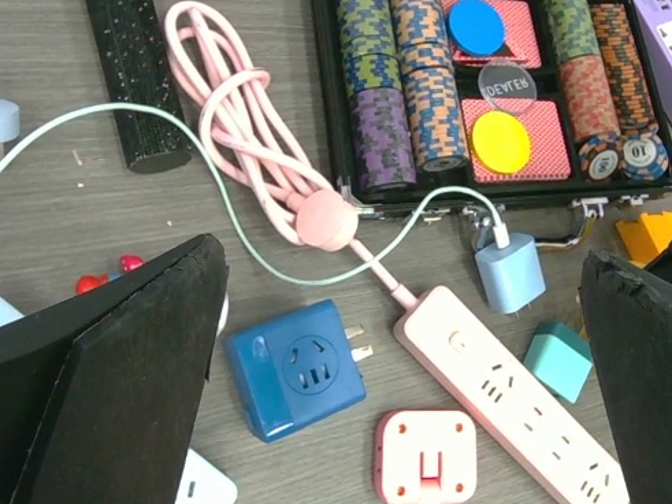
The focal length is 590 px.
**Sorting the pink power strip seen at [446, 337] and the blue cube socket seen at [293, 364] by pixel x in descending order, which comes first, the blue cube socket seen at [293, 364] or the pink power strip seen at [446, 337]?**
The pink power strip.

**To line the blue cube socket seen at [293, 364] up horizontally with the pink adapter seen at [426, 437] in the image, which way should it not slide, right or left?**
Left.

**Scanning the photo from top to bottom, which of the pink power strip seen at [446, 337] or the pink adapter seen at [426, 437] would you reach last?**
The pink adapter.

